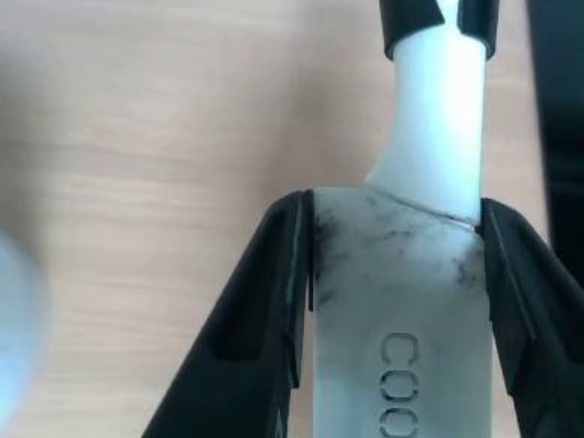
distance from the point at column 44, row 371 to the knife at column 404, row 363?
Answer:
Approx. 265 mm.
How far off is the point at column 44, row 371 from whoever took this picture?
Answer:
Approx. 312 mm.
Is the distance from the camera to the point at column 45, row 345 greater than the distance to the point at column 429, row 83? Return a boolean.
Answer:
True
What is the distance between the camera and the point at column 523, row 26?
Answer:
Approx. 429 mm.
